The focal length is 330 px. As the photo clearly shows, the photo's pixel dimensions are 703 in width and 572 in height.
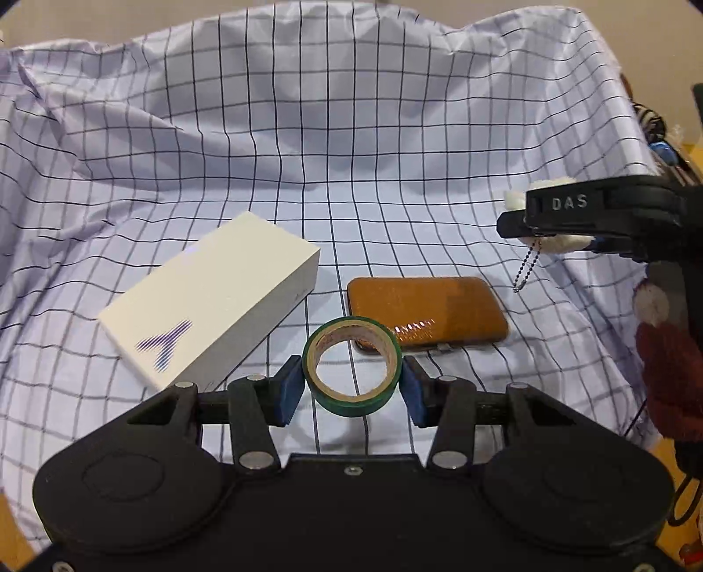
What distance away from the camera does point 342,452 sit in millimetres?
200

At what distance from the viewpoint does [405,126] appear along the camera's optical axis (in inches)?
16.37

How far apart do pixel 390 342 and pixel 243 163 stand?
1.131 ft

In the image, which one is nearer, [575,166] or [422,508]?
[422,508]

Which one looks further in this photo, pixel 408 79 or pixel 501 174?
pixel 501 174

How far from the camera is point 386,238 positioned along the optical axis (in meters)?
0.39

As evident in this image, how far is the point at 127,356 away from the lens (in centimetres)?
17.7

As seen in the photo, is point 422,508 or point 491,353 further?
point 491,353

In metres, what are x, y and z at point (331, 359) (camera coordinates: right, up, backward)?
(-0.019, -0.059, -0.265)

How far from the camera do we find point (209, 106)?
335mm

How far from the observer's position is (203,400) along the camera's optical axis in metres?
0.09

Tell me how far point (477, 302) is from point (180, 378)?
0.871 feet

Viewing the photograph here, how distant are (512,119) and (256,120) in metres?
0.36

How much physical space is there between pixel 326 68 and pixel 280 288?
0.29 metres

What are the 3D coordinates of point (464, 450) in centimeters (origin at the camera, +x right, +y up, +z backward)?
(2.4, -3.5, -6.2)

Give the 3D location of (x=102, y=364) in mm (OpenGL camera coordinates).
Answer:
(-219, -66, -216)

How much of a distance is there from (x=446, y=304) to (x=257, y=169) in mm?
288

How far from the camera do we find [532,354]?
0.28 meters

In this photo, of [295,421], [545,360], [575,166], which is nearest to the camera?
[295,421]

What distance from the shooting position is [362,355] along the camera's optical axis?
10.65 inches

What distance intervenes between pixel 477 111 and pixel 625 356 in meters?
0.37

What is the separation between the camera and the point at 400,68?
0.36 m

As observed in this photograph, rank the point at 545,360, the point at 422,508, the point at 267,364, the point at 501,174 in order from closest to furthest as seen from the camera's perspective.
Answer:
1. the point at 422,508
2. the point at 267,364
3. the point at 545,360
4. the point at 501,174
